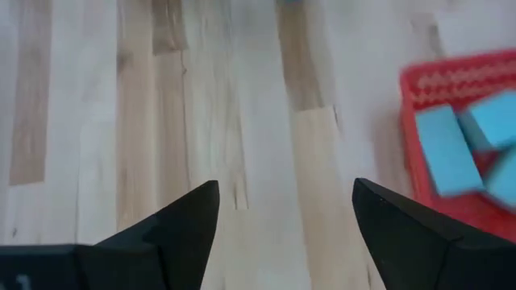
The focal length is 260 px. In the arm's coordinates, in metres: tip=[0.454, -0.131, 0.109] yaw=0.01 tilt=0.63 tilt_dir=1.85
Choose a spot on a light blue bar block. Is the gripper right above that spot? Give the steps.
Light blue bar block: at (452, 168)
Spot straight below the gripper: (300, 202)
Gap right in the picture: about 0.106 m
Gap up in the picture: about 0.021 m
Picture right, in the arm's axes = (cos(yaw), sin(yaw)) = (cos(0.01), sin(0.01)) = (1.000, 0.010)
Picture up, in the arm's axes = (-sin(yaw), cos(yaw)) = (-0.010, 1.000)
Move = gap right * picture right + gap up * picture up = 0.106 * (1.000, 0.010) + 0.021 * (-0.010, 1.000) = (0.106, 0.022) m
Target = tip + move = (0.454, -0.131) + (0.106, 0.022) = (0.560, -0.109) m
Distance to move = sqrt(0.106^2 + 0.022^2) = 0.108 m
Lined up (within 0.02 m)? 0.108 >= 0.02, so no
